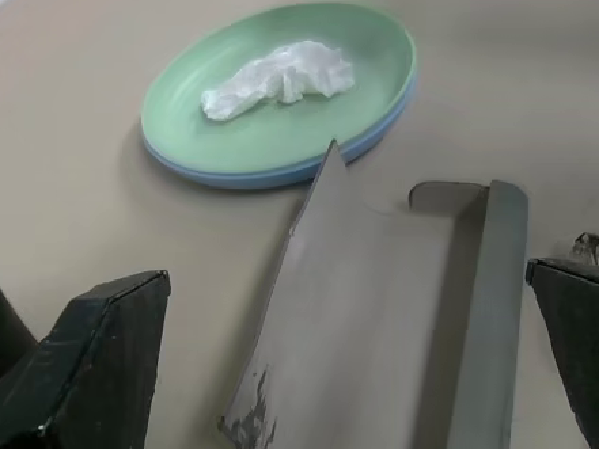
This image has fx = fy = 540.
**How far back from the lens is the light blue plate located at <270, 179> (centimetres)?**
30.5cm.

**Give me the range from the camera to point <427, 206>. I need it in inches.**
Somewhere near 10.8in.

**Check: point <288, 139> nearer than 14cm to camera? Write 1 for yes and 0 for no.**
0

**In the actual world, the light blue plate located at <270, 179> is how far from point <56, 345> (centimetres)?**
About 24.0cm, straight-line.

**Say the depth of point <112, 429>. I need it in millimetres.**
It's about 71mm away.

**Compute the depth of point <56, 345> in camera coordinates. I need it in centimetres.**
Close to 6.9cm.

